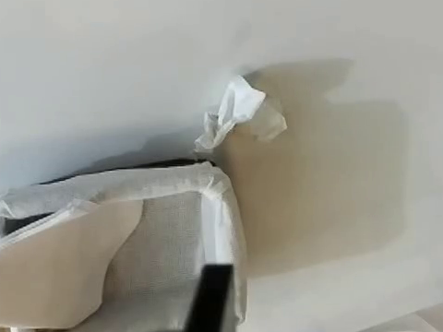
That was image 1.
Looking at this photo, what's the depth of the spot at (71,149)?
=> 584 mm
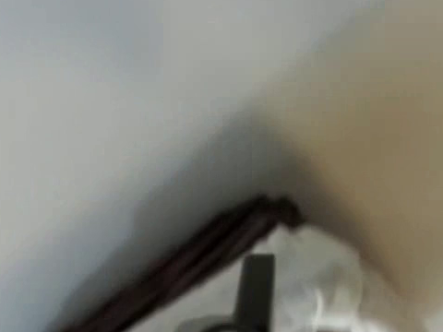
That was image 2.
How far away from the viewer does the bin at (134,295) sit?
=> 263 mm
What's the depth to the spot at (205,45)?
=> 248 mm
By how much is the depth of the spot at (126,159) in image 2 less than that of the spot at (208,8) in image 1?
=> 305 mm
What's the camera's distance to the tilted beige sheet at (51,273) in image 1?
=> 537 mm
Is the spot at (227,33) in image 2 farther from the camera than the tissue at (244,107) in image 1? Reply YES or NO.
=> NO
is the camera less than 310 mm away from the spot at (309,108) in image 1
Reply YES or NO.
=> NO
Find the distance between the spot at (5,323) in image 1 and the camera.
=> 513 mm
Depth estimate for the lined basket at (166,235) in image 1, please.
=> 602 mm
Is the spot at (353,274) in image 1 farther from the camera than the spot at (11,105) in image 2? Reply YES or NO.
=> YES
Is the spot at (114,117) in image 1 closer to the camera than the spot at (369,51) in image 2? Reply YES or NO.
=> NO
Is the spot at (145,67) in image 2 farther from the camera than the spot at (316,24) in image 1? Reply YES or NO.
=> NO
